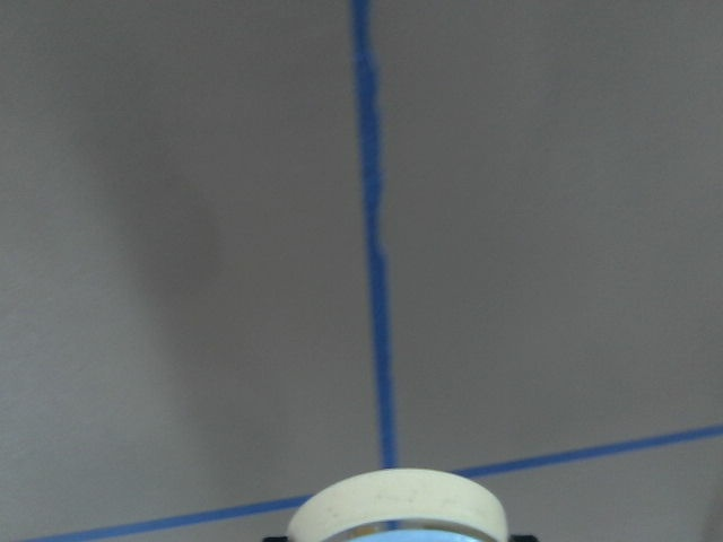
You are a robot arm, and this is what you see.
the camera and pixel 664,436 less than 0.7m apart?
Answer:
Yes
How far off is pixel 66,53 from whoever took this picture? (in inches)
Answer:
Pixel 66,53 sits about 8.2in away.
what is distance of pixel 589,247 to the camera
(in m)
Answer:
The depth is 0.284m.
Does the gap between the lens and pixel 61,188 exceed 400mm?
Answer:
No
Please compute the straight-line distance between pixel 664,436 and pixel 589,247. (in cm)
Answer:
17.5cm or so.
